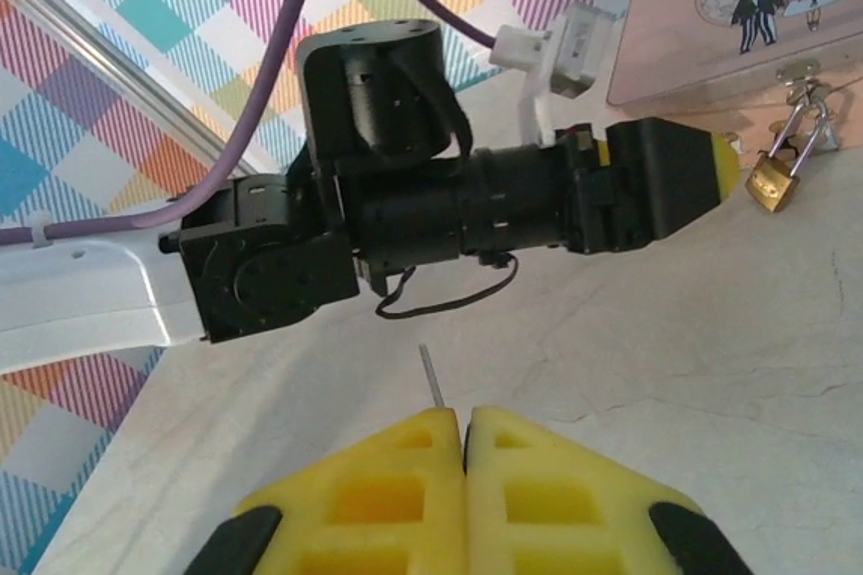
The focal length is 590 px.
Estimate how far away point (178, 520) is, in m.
0.555
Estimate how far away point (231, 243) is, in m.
0.261
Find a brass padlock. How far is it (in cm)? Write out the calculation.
Pixel: (773, 179)
Edge pixels: (760, 204), (816, 101)
Size in the image = √((816 - 760)² + (204 - 101)²) = 117 px
Physical size ≈ 7.0 cm
Distance from the camera = focal length × physical size / size in the image = 590 × 7.0 / 117 = 35.3 cm
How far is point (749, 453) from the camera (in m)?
0.301
